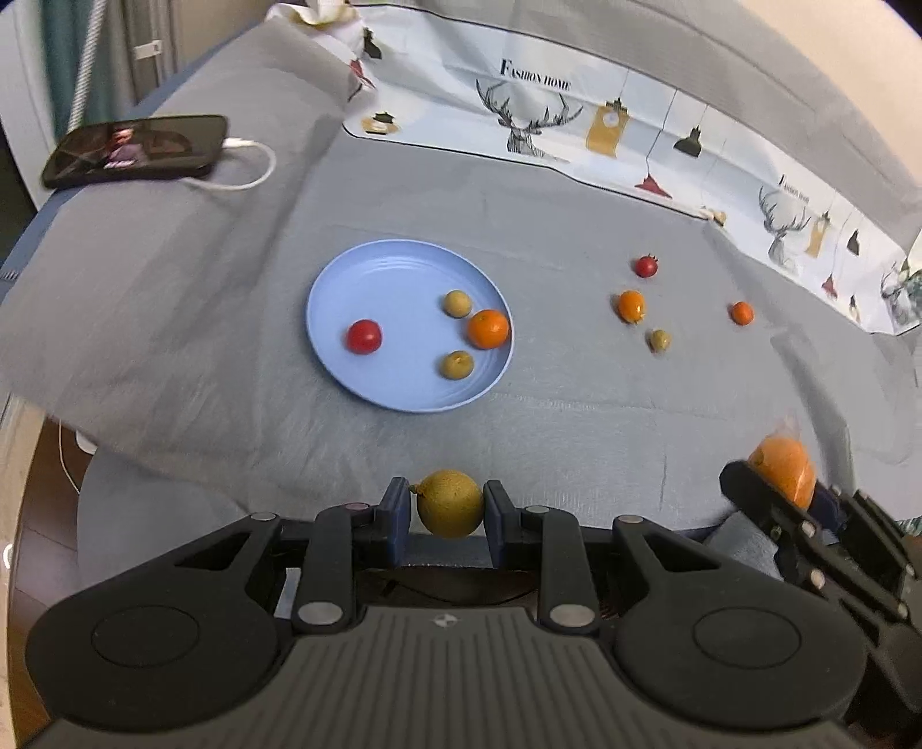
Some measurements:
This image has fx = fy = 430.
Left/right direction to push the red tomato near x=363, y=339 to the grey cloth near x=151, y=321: left.
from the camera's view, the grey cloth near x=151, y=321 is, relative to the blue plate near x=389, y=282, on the left.
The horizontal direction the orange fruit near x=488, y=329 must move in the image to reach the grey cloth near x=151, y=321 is left.
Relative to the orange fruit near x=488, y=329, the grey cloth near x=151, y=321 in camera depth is closer.
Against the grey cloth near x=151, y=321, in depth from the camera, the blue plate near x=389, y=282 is farther.
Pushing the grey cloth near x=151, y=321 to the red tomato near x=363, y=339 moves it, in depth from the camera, farther
